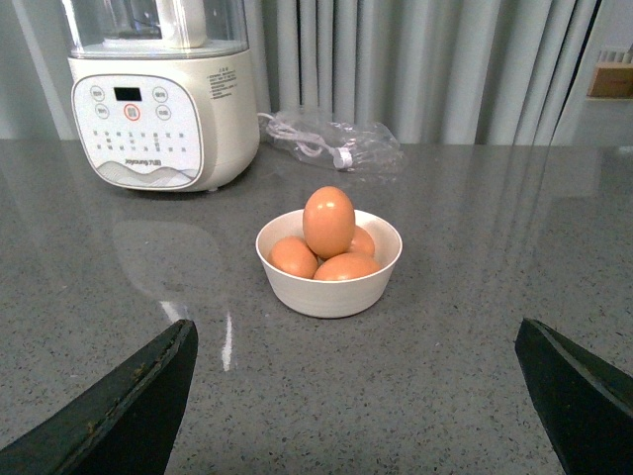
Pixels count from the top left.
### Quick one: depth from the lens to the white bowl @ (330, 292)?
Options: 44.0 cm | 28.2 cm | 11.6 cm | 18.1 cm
28.2 cm

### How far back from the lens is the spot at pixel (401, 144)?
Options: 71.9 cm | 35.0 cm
71.9 cm

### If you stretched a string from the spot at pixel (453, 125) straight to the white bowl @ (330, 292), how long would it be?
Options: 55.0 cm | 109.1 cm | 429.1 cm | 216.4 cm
55.0 cm

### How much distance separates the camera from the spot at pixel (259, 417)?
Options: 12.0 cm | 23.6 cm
23.6 cm

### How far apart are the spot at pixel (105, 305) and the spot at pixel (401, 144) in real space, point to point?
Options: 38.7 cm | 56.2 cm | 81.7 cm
56.2 cm

